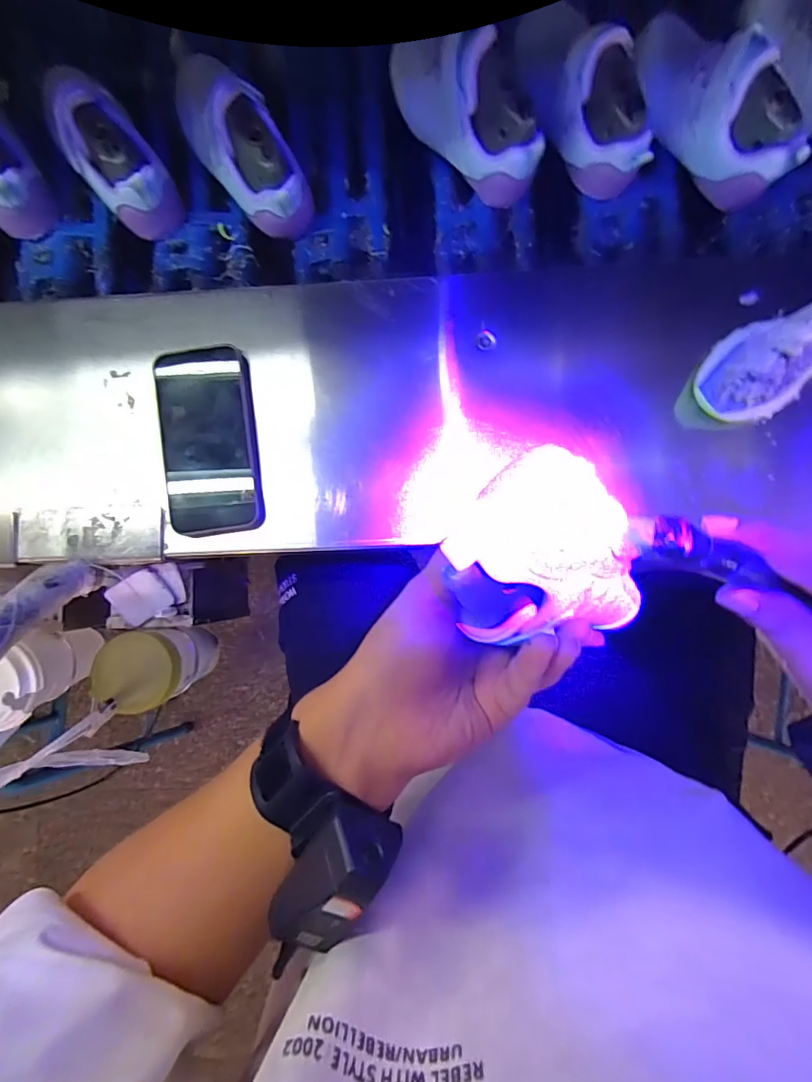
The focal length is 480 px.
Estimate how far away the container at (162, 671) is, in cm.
50.1
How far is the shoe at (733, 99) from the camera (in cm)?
42.6
